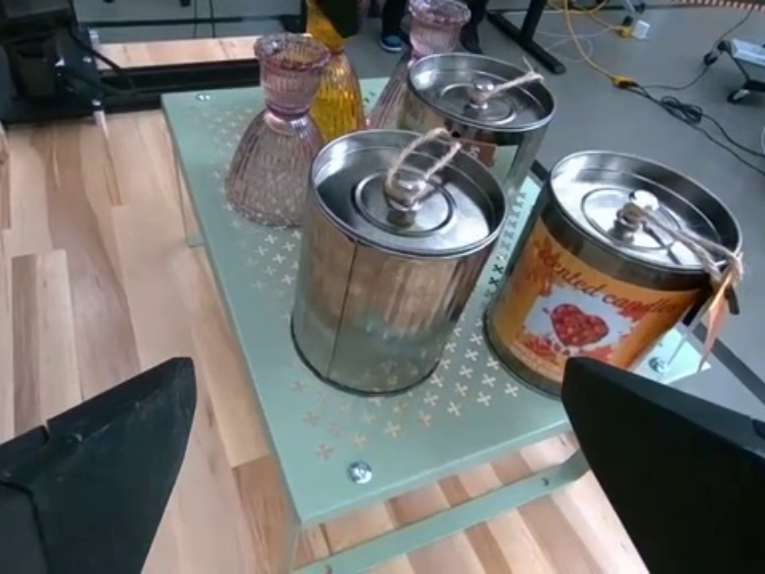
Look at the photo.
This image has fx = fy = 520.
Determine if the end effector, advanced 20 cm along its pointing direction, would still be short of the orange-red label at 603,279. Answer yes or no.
no
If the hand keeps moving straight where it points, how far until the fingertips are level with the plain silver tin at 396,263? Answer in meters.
roughly 0.074 m
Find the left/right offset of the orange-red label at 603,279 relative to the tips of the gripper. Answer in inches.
3.5 in to the right
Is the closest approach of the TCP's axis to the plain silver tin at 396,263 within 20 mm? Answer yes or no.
yes
